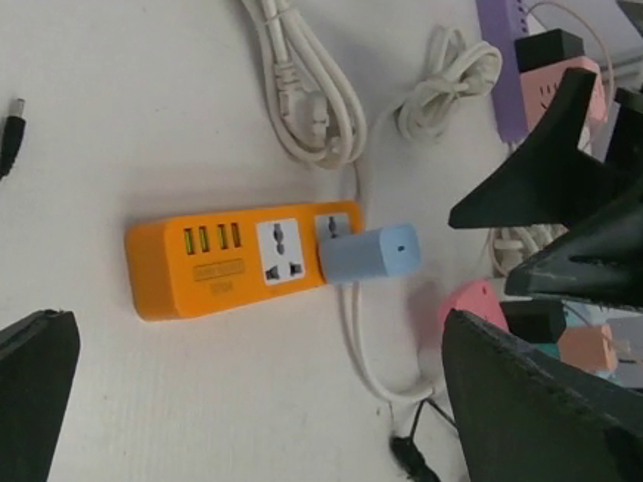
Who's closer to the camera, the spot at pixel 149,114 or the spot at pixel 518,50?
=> the spot at pixel 149,114
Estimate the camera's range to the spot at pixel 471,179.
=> 0.625 m
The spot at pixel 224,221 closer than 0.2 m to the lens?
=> nope
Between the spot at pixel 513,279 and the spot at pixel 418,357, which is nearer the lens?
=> the spot at pixel 513,279
